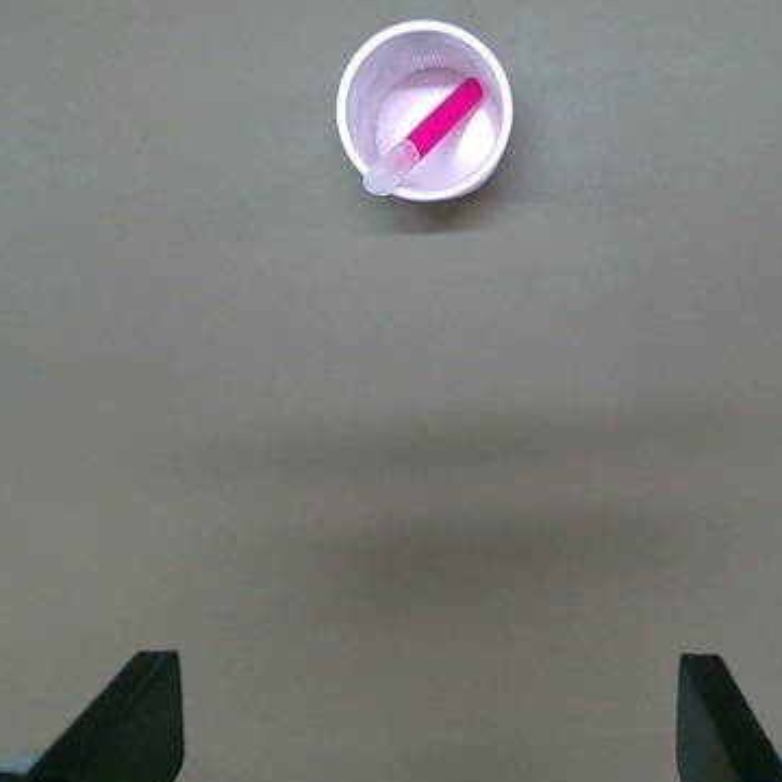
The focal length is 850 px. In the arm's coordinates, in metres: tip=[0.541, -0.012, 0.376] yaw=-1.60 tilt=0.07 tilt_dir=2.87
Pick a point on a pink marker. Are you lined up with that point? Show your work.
Pink marker: pixel (396, 166)
Spot straight below the gripper: (481, 359)
Gap right in the picture: about -0.038 m
Gap up in the picture: about 0.115 m
Picture right, in the arm's axes = (cos(yaw), sin(yaw)) = (cos(-1.60), sin(-1.60)) = (-0.029, -1.000)
Picture up, in the arm's axes = (-sin(yaw), cos(yaw)) = (1.000, -0.029)
Move = gap right * picture right + gap up * picture up = -0.038 * (-0.029, -1.000) + 0.115 * (1.000, -0.029) = (0.116, 0.035) m
Target = tip + move = (0.541, -0.012) + (0.116, 0.035) = (0.657, 0.023) m
Length of the move = sqrt(0.116^2 + 0.035^2) = 0.121 m
Lined up (within 0.02 m)? 0.121 >= 0.02, so no
